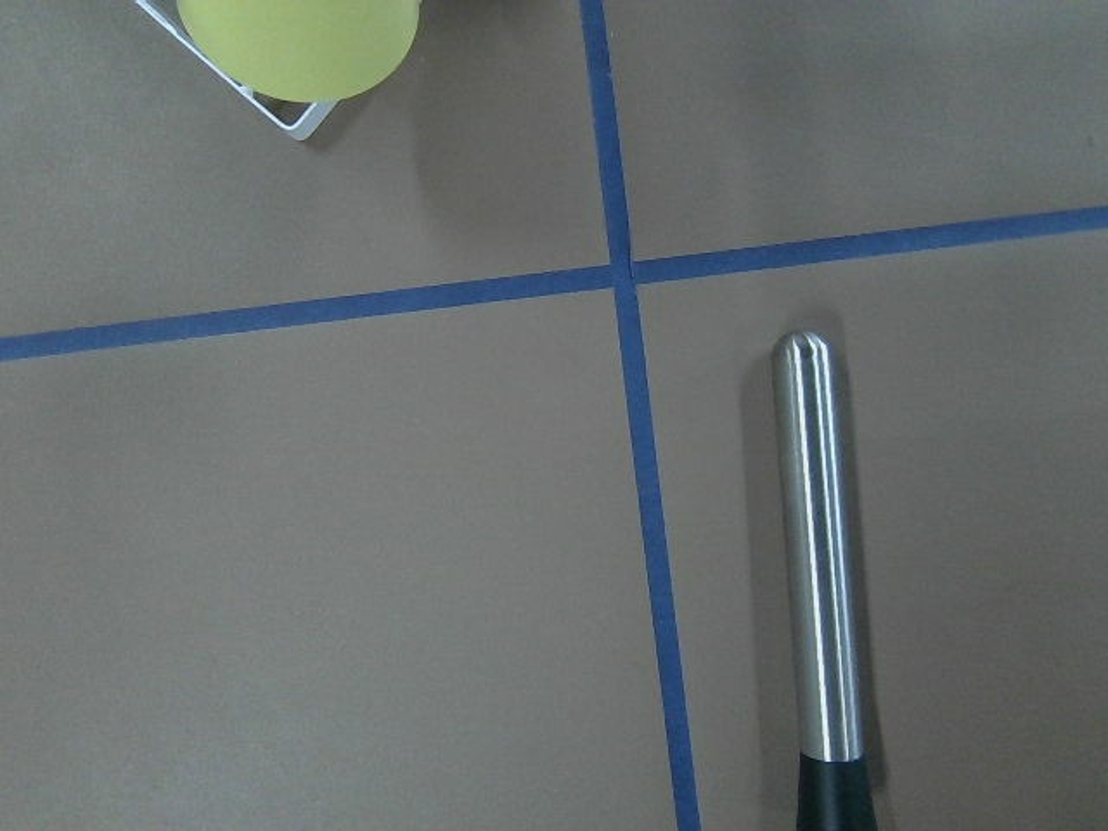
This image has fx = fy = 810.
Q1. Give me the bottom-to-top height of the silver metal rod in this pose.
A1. about 0.019 metres

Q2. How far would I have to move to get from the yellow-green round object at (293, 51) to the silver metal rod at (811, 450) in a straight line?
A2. about 0.237 metres

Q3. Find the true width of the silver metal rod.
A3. about 0.024 metres

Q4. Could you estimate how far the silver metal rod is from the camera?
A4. about 0.329 metres

